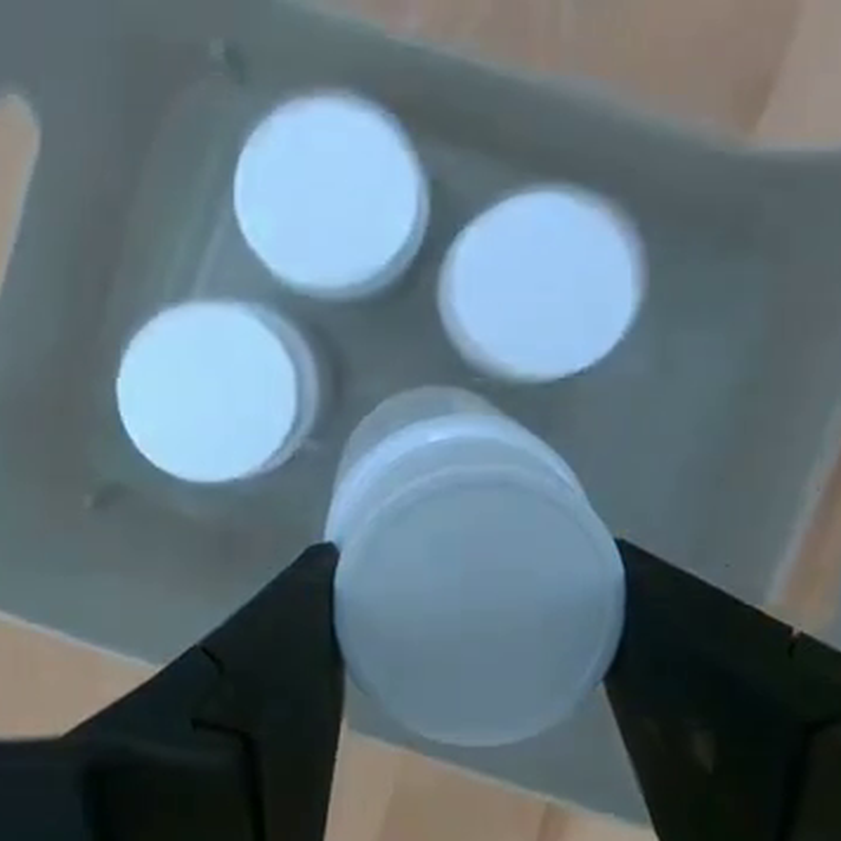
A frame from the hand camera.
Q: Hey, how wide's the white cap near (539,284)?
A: 39 mm
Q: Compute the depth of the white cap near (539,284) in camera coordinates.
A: 146 mm
